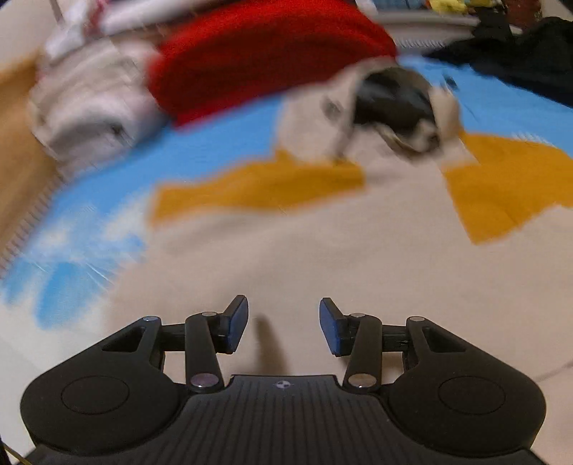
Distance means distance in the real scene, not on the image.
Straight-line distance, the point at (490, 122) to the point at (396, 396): 45.9 cm.
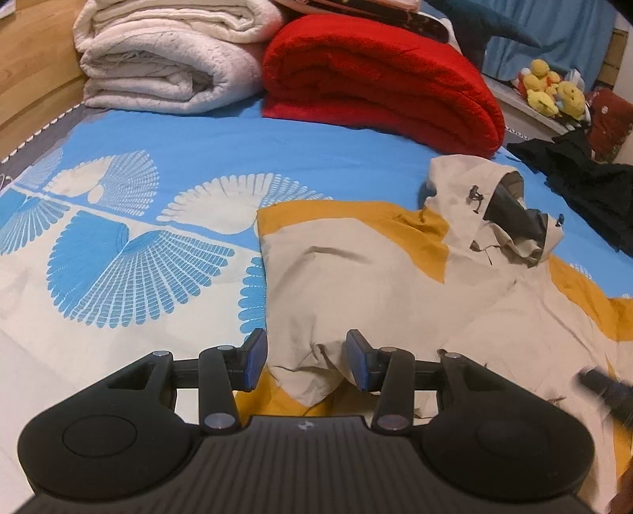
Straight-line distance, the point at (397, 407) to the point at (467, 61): 78.9 cm.
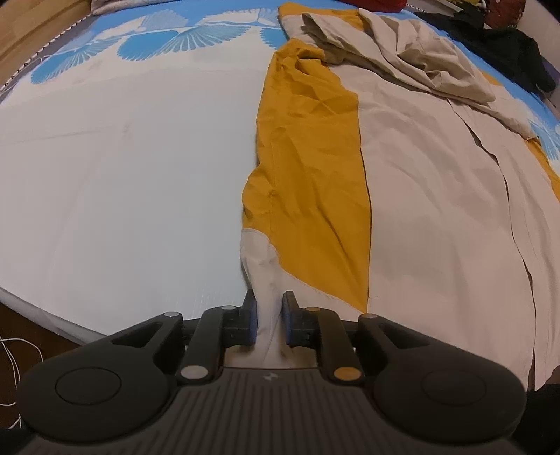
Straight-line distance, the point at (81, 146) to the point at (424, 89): 49.8 cm.
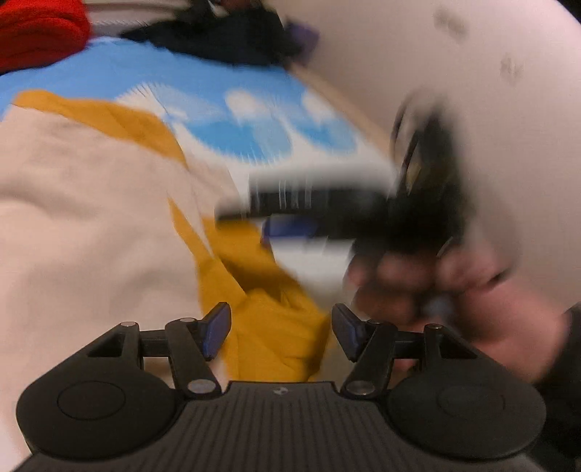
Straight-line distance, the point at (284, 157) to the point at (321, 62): 104.3 cm.
